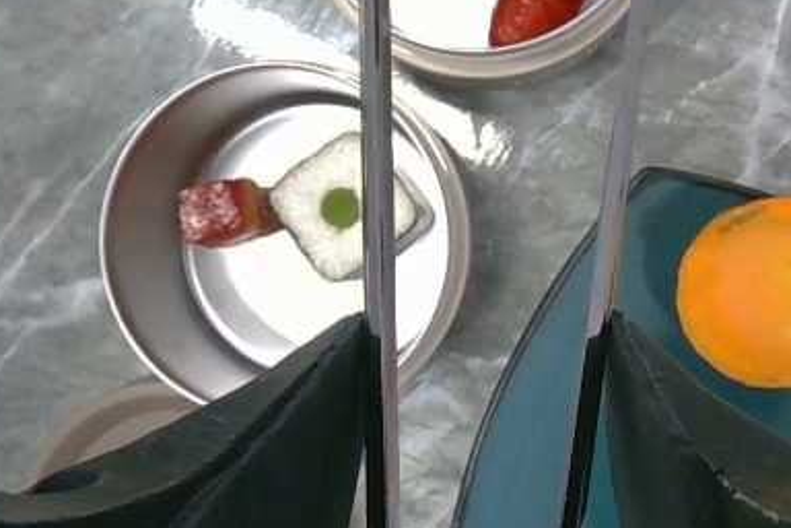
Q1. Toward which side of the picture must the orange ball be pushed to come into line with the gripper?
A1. left

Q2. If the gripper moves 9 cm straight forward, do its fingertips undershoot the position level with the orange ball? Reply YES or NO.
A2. NO

